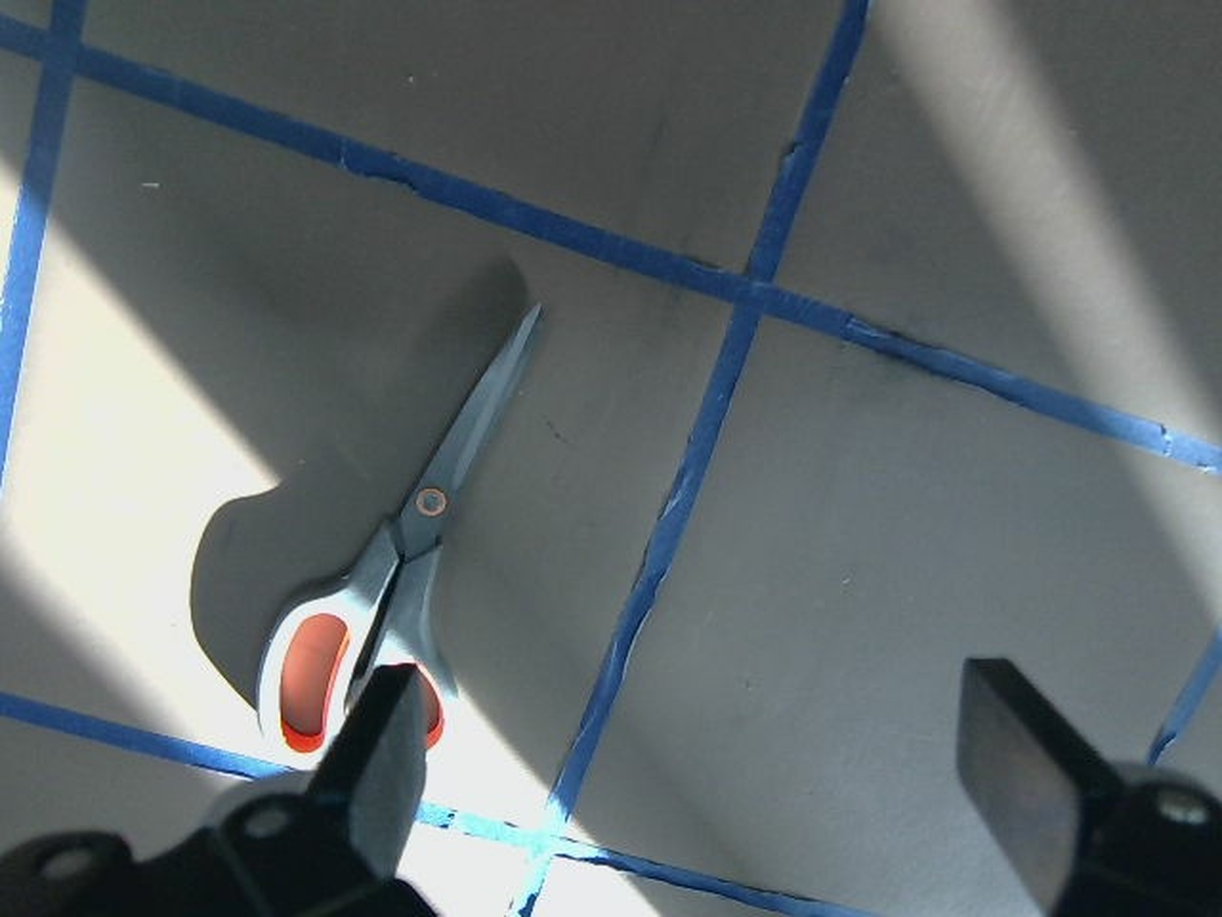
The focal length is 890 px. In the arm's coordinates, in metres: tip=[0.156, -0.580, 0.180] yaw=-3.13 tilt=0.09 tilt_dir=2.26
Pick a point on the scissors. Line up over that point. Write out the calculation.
Scissors: pixel (363, 621)
Where the gripper would land: (642, 435)
Offset right in the picture ≈ -0.104 m
Offset up in the picture ≈ -0.063 m
Picture right, in the arm's axes = (cos(yaw), sin(yaw)) = (cos(-3.13), sin(-3.13)) = (-1.000, -0.012)
Picture up, in the arm's axes = (-sin(yaw), cos(yaw)) = (0.012, -1.000)
Move = offset right · picture right + offset up · picture up = -0.104 · (-1.000, -0.012) + (-0.063) · (0.012, -1.000) = (0.103, 0.064) m
Target = tip + move = (0.156, -0.580) + (0.103, 0.064) = (0.259, -0.516) m
Distance to move = √(0.103² + 0.064²) = 0.121 m
Lined up to begin with (within 0.02 m)? 0.121 ≥ 0.02, so no
